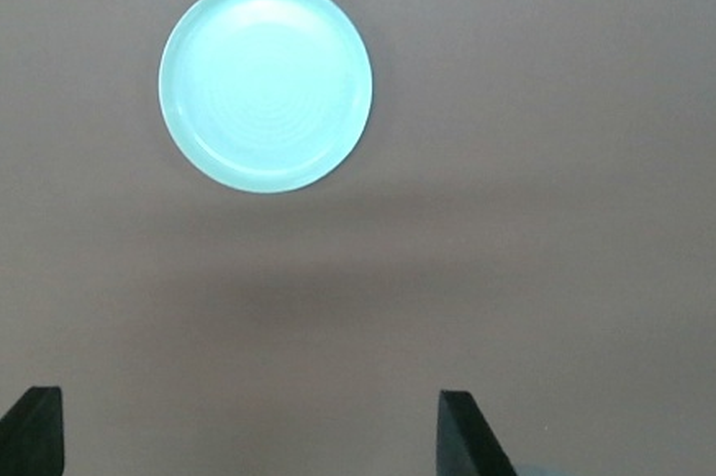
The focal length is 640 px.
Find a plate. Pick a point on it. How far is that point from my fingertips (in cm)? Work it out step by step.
Where the fingertips would meet: at (252, 403), depth ≈ 16.4 cm
Plate: at (266, 87), depth ≈ 56.4 cm
Forward = object depth − fingertip depth = 56.4 − 16.4 = 40.0 cm
Right of the fingertips ≈ -1.2 cm
Down from the fingertips ≈ -13.0 cm
Straight-line distance = √(forward² + right² + down²) = √(40.0² + (-1.2)² + (-13.0)²) = 42.1 cm
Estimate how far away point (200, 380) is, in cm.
61.0
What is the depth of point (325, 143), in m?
0.568
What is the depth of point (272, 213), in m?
0.582
